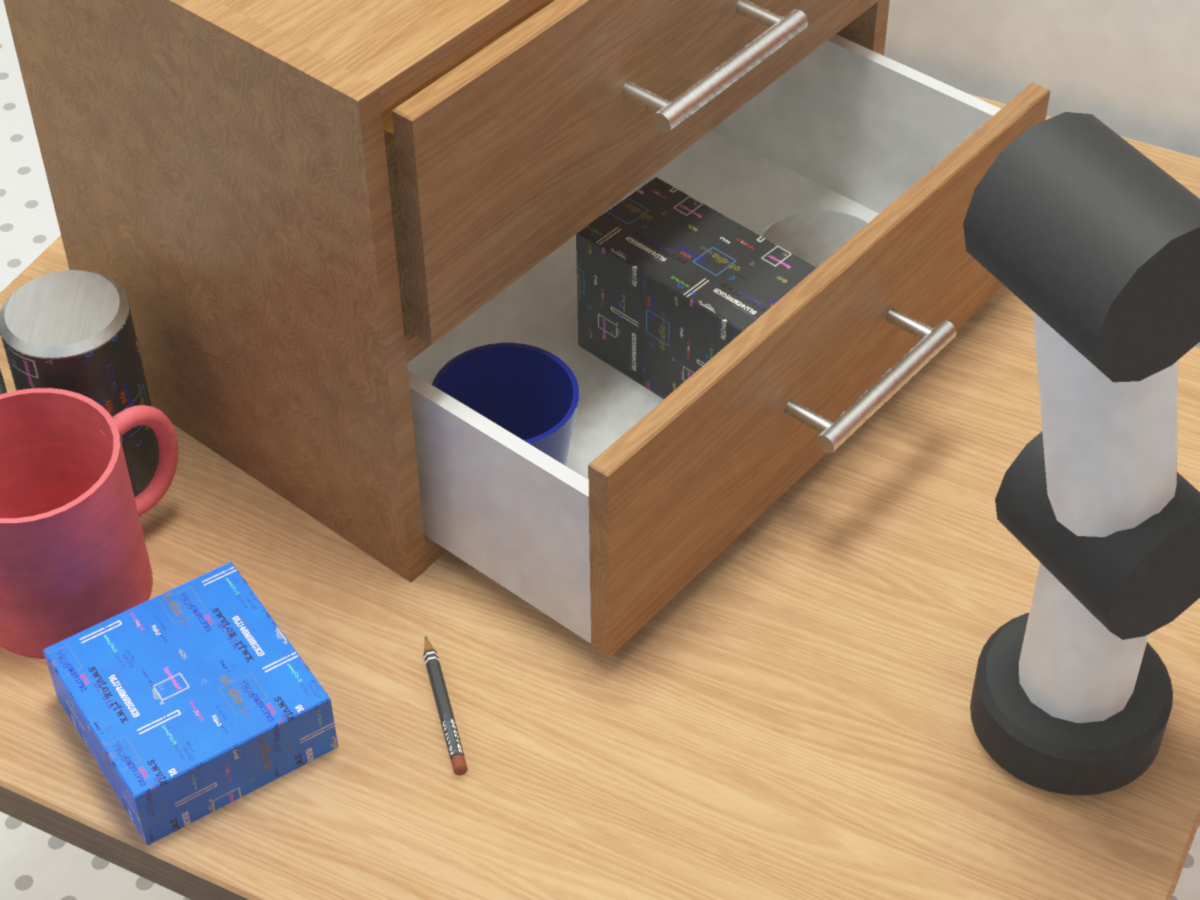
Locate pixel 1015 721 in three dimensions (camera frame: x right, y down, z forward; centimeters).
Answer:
(19.6, 12.8, 101.2)

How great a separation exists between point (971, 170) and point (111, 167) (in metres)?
0.45

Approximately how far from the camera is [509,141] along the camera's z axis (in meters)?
0.98

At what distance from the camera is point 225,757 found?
1.00 metres

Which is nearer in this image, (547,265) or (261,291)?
(261,291)

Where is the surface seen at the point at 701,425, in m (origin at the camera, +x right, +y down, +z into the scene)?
(0.049, -0.012, 1.024)

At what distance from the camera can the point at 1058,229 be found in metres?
0.78

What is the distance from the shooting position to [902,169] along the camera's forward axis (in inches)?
49.94

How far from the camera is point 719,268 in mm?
1140

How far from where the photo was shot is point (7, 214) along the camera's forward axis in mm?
2298

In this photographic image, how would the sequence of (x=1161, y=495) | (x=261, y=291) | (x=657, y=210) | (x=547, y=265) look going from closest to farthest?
(x=1161, y=495)
(x=261, y=291)
(x=657, y=210)
(x=547, y=265)

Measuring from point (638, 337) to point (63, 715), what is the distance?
14.34 inches

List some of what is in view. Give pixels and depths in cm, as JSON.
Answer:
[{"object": "mug", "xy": [80, 539], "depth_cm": 103.8}]

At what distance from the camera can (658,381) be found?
118.5 centimetres

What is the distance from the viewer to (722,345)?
1.12 meters

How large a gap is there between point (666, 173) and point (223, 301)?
1.166ft

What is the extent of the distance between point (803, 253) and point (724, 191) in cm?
11.3

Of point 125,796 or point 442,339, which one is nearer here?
point 125,796
